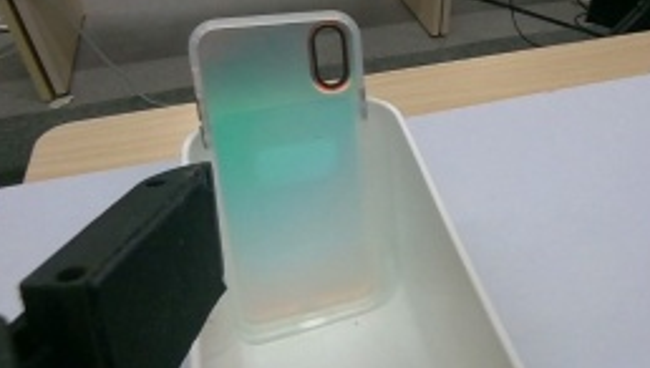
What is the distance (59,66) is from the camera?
1728 mm

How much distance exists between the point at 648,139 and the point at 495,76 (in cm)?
16.2

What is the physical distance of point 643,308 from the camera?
280mm

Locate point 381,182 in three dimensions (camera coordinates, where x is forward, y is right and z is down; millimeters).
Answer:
(272, 29, -1)

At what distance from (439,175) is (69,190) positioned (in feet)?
0.788

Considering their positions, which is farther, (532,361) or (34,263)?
(34,263)

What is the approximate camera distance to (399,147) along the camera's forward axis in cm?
24.9

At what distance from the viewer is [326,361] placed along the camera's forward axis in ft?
0.878

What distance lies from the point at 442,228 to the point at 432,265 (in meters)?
0.029

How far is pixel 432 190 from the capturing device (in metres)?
0.214

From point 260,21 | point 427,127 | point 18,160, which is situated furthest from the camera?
point 18,160

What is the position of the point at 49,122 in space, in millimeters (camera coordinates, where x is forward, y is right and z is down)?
(1605, -749, -173)

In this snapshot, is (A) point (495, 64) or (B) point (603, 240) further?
(A) point (495, 64)

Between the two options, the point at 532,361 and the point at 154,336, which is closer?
the point at 154,336

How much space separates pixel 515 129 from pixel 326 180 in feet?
0.648

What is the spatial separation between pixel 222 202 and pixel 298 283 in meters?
0.056

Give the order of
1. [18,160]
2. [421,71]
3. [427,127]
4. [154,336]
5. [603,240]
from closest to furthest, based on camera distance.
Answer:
[154,336]
[603,240]
[427,127]
[421,71]
[18,160]

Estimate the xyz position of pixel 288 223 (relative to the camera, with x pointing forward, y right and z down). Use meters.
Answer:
(0.276, -0.017, 0.019)

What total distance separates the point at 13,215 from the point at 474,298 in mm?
298

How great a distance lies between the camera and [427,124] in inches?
16.13

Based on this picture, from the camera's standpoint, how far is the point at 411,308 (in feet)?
0.899

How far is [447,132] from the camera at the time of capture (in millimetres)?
402

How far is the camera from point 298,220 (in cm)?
27.6
